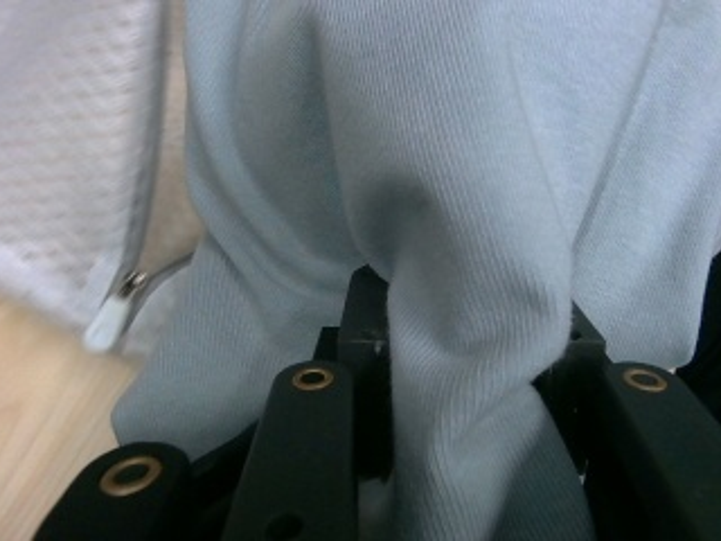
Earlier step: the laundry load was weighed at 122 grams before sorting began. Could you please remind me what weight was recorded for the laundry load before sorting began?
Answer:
122 grams
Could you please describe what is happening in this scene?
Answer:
A black gripper with brass-coloured rings at its joints is holding a bunched-up piece of pale blue-grey fabric. To the left is a white, textured mesh item, with a light wood-look surface visible below it.
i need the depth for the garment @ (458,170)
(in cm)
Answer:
7.4
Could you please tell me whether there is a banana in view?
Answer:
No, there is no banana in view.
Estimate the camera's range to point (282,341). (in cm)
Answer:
13.6
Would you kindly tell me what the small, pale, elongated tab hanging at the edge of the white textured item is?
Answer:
A zipper pull
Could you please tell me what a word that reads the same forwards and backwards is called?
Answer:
A palindrome
